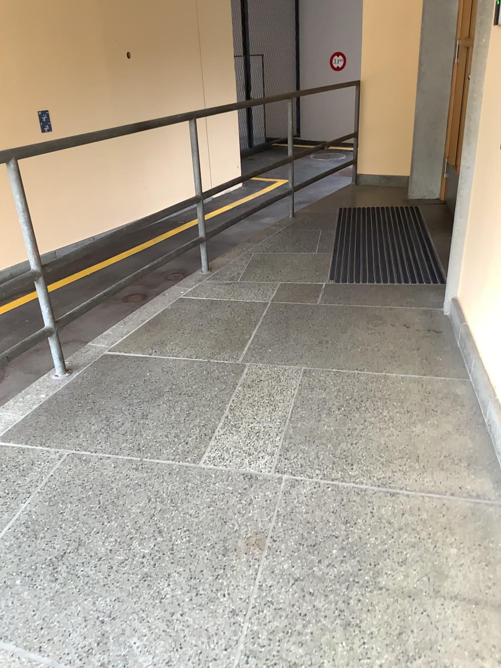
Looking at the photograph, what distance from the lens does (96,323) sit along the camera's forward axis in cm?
253

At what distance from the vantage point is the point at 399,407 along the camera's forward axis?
6.74 feet

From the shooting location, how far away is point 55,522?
63.7 inches

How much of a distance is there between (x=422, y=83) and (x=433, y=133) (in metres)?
0.39

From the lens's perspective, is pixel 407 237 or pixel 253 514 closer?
pixel 253 514

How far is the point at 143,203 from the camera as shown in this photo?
281 cm

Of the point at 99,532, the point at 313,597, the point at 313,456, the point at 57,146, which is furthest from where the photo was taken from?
the point at 57,146

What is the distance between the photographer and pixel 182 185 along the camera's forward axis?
3125mm

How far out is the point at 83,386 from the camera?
231 centimetres

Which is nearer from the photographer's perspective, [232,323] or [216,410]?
[216,410]

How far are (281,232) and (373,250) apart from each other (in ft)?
2.51

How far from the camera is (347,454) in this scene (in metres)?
1.83

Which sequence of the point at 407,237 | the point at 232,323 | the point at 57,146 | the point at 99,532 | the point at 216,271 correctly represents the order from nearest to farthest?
the point at 99,532 < the point at 57,146 < the point at 232,323 < the point at 216,271 < the point at 407,237

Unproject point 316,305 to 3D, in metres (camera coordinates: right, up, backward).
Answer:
(0.35, 0.11, -2.94)

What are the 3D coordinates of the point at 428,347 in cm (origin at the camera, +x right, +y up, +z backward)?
(79, -9, -245)

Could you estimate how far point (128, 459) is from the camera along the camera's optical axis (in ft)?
6.12

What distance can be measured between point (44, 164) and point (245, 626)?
1791 mm

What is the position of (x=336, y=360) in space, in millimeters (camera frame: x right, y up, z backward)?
(377, -144, -2393)

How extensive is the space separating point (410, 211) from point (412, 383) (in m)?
2.72

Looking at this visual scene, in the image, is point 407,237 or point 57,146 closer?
point 57,146

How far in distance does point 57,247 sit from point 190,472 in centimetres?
113

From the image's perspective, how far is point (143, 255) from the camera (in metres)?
2.84

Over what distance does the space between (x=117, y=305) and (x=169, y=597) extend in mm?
1576
